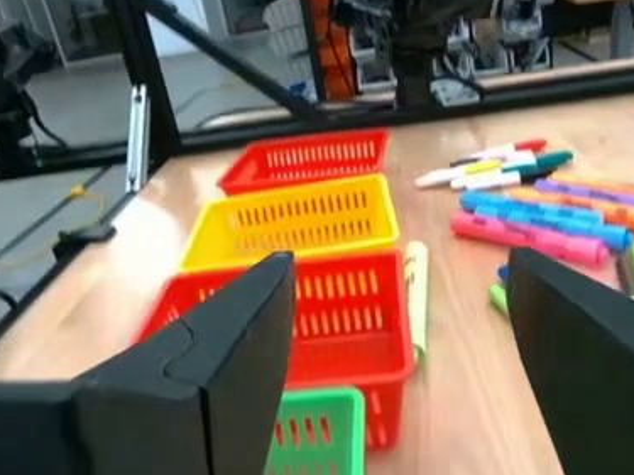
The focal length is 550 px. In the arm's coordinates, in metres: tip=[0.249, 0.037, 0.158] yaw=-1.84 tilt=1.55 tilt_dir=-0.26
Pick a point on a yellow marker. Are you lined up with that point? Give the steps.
Yellow marker: pixel (415, 249)
Spot straight below the gripper: below the image
Offset right in the image ≈ 0.013 m
Offset up in the image ≈ 0.265 m
Image right, in the arm's axes = (cos(yaw), sin(yaw)) = (cos(-1.84), sin(-1.84)) = (-0.266, -0.964)
Image up, in the arm's axes = (-sin(yaw), cos(yaw)) = (0.964, -0.266)
Move = offset right · image right + offset up · image up = 0.013 · (-0.266, -0.964) + 0.265 · (0.964, -0.266) = (0.252, -0.083) m
Goal = tip + move = (0.249, 0.037) + (0.252, -0.083) = (0.501, -0.046) m
Length of the move = √(0.252² + (-0.083)²) = 0.265 m
Lined up (within 0.02 m)? 0.265 ≥ 0.02, so no
